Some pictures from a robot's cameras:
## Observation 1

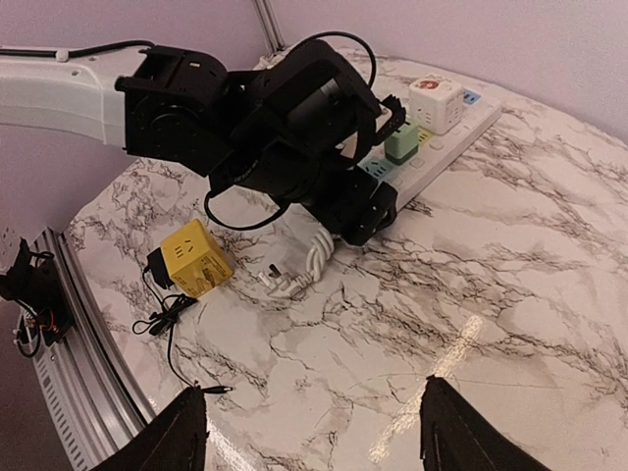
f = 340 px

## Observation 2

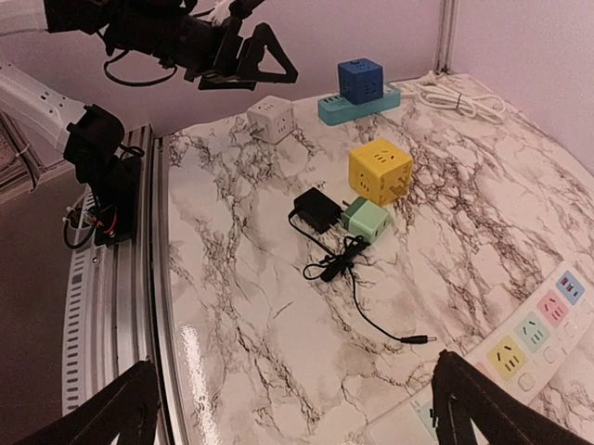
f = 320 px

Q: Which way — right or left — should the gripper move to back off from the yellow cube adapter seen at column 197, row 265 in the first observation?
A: right
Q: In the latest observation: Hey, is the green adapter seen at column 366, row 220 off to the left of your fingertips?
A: no
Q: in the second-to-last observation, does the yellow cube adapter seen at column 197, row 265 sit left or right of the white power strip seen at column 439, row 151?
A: left
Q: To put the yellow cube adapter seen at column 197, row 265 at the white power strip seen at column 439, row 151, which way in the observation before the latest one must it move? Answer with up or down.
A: up
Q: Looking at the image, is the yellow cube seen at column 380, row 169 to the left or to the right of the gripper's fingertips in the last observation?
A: right
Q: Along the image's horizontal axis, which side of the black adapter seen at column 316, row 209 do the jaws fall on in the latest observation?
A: left
